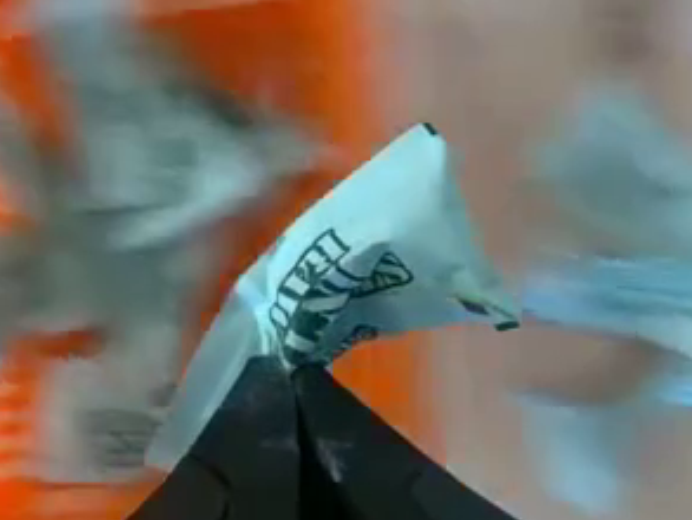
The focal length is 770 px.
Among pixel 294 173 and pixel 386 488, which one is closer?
pixel 386 488

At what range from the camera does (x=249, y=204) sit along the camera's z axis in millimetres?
205

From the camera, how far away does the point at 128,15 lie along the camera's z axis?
0.201 metres

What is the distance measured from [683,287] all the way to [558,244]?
30 mm

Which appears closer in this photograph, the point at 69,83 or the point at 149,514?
the point at 149,514

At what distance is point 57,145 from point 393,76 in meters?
0.092

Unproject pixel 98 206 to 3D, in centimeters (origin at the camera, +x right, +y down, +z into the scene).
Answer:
(-6.6, -1.4, 19.6)

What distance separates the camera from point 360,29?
0.691 feet

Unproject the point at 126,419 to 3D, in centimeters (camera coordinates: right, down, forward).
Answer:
(-5.8, 4.2, 19.3)

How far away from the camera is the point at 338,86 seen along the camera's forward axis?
0.682 ft

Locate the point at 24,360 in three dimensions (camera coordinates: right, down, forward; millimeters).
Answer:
(-87, 27, 196)

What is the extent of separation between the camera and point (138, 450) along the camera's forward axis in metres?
0.191

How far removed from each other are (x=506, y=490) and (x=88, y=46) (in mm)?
160

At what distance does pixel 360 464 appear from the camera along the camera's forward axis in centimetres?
7.6

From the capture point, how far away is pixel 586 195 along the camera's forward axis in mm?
208

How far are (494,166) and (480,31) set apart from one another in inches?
1.43

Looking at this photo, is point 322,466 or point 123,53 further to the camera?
point 123,53

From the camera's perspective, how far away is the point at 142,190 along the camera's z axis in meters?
0.198

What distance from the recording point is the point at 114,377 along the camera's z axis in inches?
7.66

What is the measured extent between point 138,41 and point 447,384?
12.3 cm
